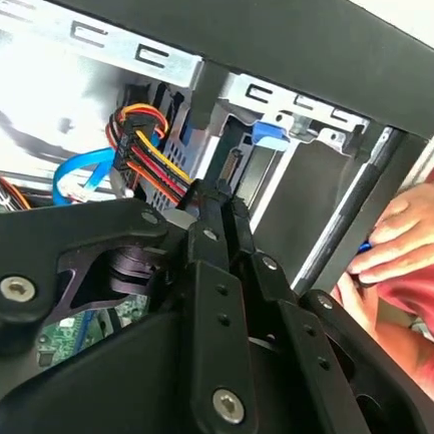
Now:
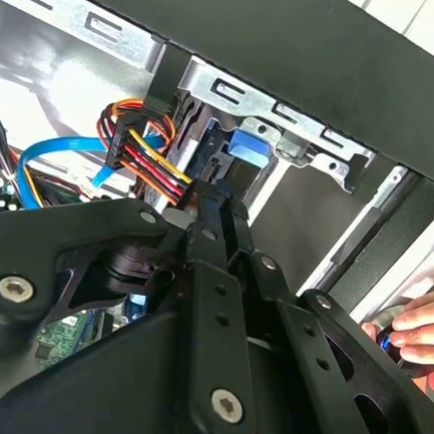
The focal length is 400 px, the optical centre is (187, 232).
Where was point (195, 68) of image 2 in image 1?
[232, 78]
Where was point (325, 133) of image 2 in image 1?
[334, 113]
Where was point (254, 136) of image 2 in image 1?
[270, 125]
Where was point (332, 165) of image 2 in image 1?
[333, 136]
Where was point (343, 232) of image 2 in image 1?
[344, 189]
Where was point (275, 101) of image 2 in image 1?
[296, 95]
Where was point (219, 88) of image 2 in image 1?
[251, 92]
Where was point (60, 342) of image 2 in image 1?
[61, 345]
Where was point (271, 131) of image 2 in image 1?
[286, 118]
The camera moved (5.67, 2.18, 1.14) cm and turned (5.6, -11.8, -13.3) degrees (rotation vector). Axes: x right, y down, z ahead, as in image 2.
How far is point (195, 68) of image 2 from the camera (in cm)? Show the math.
Match in image 1: (232, 78)
Lens distortion: small
With the camera's turn undone = (232, 78) rotated by (-5.6, 11.8, 13.3) degrees = (346, 138)
Disparity in x = 346 − 195 = 151 px
Pixels from centre = 346 − 187 = 159 px
Depth = (focal length × move right − pixels from centre × move ahead) / disparity = (400 × 5.67 − 159 × 1.14) / 151 = (2268 − 181.26) / 151 = 2086.74 / 151 = 13.8 cm
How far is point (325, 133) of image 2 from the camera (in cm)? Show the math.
Match in image 1: (334, 113)
Lens distortion: small
With the camera's turn undone = (334, 113) rotated by (-5.6, 11.8, 13.3) degrees = (454, 194)
Disparity in x = 454 − 325 = 129 px
Pixels from centre = 454 − 187 = 267 px
Depth = (focal length × move right − pixels from centre × move ahead) / disparity = (400 × 5.67 − 267 × 1.14) / 129 = (2268 − 304.38) / 129 = 1963.62 / 129 = 15.2 cm
